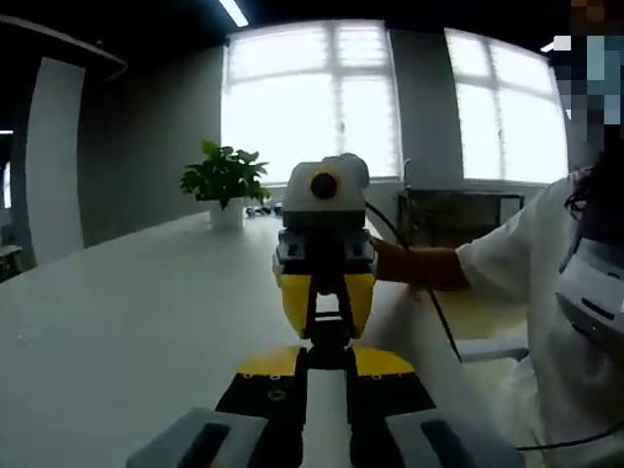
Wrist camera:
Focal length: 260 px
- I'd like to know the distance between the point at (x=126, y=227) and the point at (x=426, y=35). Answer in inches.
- Straight line: 156.7 inches.
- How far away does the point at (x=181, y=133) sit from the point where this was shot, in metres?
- Estimated at 2.328 metres.
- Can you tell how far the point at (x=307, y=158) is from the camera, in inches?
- Approximately 94.5 inches.
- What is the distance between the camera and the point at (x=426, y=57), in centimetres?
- Maybe 194.5 centimetres.
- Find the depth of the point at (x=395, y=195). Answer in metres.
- That's 2.289 metres.
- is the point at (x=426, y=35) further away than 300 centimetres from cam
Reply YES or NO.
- NO.
